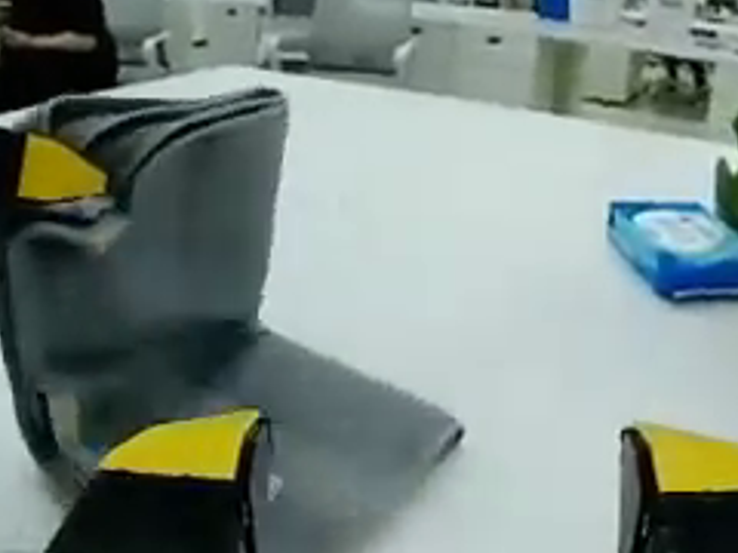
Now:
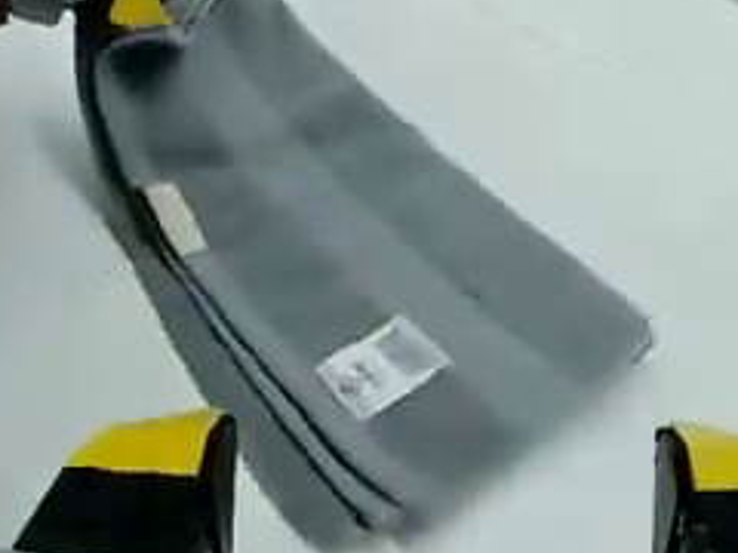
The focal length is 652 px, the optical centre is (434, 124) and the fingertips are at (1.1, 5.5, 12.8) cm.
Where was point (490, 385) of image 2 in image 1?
[315, 498]
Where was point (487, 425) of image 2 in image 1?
[321, 528]
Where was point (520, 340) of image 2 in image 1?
[345, 454]
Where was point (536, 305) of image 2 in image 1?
[356, 425]
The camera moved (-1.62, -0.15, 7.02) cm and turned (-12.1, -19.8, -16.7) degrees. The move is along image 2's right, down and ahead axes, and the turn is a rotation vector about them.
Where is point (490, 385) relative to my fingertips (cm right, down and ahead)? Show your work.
Match in image 1: (315, 498)
Lens distortion: too large to triangulate
Estimated depth ≈ 25.2 cm
Right of the camera ≈ 2.3 cm
Down from the camera ≈ 10.7 cm
From the fingertips = (right, down, depth) - fingertips = (2.3, 10.7, 25.2) - (1.1, 5.5, 12.8) = (1.2, 5.2, 12.4) cm
Between the fingers? no
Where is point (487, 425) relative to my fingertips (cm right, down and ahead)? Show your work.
Match in image 1: (321, 528)
Lens distortion: too large to triangulate
Estimated depth ≈ 23.7 cm
Right of the camera ≈ 2.1 cm
Down from the camera ≈ 11.9 cm
From the fingertips = (right, down, depth) - fingertips = (2.1, 11.9, 23.7) - (1.1, 5.5, 12.8) = (1.0, 6.4, 10.9) cm
Between the fingers? no
